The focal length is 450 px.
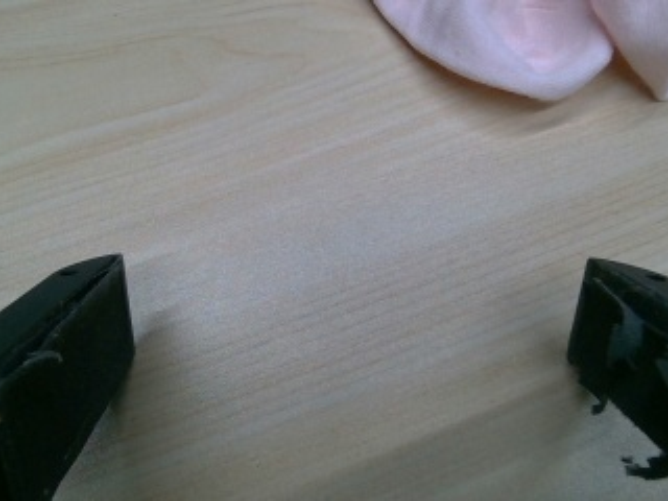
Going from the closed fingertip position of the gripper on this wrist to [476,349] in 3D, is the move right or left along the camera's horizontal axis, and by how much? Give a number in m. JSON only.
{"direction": "right", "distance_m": 0.028}

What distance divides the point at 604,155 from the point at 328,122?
75 millimetres

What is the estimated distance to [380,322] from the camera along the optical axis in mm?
102

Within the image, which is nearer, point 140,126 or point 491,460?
point 491,460

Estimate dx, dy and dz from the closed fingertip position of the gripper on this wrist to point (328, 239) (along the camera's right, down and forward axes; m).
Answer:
(-0.005, -0.010, -0.001)

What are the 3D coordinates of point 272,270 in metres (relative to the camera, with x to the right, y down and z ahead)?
(-0.015, 0.005, 0.109)

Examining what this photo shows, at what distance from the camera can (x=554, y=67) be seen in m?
0.14

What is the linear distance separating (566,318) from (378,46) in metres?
0.09

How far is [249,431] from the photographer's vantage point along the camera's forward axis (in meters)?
0.09

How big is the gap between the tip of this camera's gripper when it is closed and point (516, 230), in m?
0.04

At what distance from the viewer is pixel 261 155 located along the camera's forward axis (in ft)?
0.40

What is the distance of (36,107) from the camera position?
0.13m

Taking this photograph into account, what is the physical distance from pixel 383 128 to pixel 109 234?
78 mm

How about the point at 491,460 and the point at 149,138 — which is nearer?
the point at 491,460

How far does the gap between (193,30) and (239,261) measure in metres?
0.08

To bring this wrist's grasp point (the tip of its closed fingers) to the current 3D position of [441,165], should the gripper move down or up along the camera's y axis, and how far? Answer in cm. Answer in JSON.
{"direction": "up", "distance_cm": 3.0}

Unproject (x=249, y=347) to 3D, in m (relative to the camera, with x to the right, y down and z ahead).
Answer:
(-0.019, 0.022, 0.101)

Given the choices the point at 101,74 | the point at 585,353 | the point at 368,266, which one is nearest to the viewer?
the point at 585,353

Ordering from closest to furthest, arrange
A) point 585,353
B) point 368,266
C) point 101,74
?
point 585,353 < point 368,266 < point 101,74

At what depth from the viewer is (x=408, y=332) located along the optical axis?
102 millimetres

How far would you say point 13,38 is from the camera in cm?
13.8

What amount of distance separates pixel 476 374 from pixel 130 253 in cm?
8.6

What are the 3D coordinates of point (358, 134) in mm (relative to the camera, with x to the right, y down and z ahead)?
(7, -32, 127)

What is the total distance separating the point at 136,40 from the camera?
13.8 centimetres

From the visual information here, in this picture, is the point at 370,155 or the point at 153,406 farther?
the point at 370,155

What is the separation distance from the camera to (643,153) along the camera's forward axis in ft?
0.41

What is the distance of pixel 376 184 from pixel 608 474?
0.08 meters
